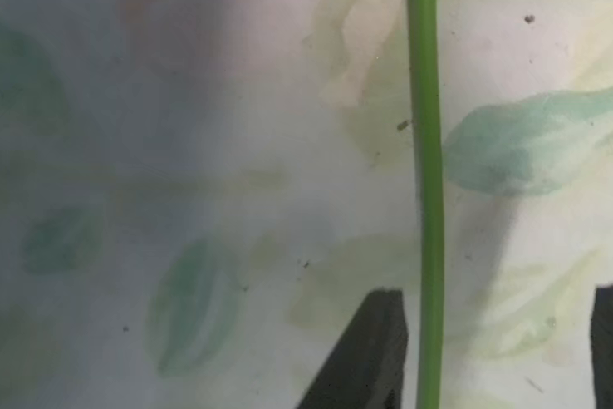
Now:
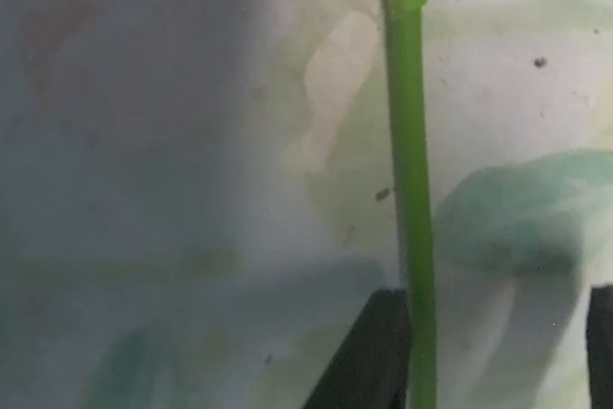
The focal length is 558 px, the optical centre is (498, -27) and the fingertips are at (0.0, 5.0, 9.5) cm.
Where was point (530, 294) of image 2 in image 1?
[521, 211]
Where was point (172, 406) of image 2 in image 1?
[226, 304]
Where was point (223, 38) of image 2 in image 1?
out of view
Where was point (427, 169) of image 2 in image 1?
[439, 104]
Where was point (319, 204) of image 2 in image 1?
[351, 133]
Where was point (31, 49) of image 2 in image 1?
[129, 3]
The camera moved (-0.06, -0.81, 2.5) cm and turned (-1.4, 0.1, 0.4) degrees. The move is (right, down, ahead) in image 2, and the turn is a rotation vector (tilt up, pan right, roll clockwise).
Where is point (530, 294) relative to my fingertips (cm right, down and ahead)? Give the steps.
In image 1: (521, 211)
Lens distortion: small
Corrected for the turn = (521, 211) rotated by (1.4, -0.1, -0.4) degrees = (521, 195)
Parallax in y = 195 - 294 = -99 px
Pixels from centre = 195 - (-27) = 222 px
Depth = (focal length * move down - pixels from centre * move ahead) / parallax = (558 * (-0.81) - 222 * 2.5) / (-99) = (-451.98 - 555) / (-99) = -1006.98 / (-99) = 10.2 cm
Right of the camera: about 0.6 cm
Down from the camera: about 5.5 cm
Offset = (right, down, depth) - fingertips = (0.6, 5.5, 10.2) - (0.0, 5.0, 9.5) = (0.6, 0.5, 0.7) cm
Between the fingers? yes
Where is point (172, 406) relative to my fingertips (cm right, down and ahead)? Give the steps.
In image 1: (226, 304)
Lens distortion: small
Corrected for the turn = (226, 304) rotated by (1.4, -0.1, -0.4) degrees = (231, 288)
Parallax in y = 288 - 406 = -118 px
Pixels from centre = 288 - (-27) = 315 px
Depth = (focal length * move down - pixels from centre * move ahead) / parallax = (558 * (-0.81) - 315 * 2.5) / (-118) = (-451.98 - 787.5) / (-118) = -1239.48 / (-118) = 10.5 cm
Right of the camera: about -6.1 cm
Down from the camera: about 7.6 cm
Offset = (right, down, depth) - fingertips = (-6.1, 7.6, 10.5) - (0.0, 5.0, 9.5) = (-6.1, 2.6, 1.0) cm
Between the fingers? no
